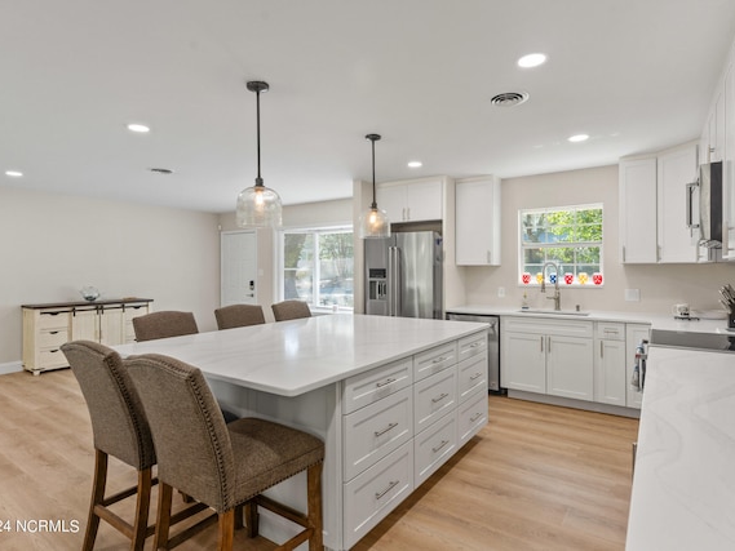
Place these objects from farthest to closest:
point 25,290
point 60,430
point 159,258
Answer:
point 159,258
point 25,290
point 60,430

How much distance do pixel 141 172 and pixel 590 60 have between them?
169 inches

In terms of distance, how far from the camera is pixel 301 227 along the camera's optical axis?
664 cm

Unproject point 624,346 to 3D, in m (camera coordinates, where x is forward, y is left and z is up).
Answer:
(3.60, -2.25, -0.62)

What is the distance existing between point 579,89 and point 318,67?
150 cm

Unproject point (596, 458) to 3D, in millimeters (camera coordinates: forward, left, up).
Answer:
(2854, -1584, -1270)

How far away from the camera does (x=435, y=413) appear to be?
2524 millimetres

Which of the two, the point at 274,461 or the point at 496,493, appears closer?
the point at 274,461

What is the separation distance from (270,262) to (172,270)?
1.63 metres

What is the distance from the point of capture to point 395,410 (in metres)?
2.13

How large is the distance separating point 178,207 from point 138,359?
6.01 meters

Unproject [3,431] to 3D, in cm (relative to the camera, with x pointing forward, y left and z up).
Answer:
(344, 293, -126)

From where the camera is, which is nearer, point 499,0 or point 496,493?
point 499,0

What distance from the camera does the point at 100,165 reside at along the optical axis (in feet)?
13.9

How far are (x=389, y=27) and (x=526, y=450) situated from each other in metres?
2.83

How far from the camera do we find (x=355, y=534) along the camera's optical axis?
71.9 inches

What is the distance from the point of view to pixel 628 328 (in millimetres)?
3584

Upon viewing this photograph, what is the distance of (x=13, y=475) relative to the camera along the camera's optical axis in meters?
2.70

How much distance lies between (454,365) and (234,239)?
571cm

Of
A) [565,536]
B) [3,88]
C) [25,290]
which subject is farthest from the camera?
[25,290]

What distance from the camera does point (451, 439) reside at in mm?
2710

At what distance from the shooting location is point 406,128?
10.1 ft
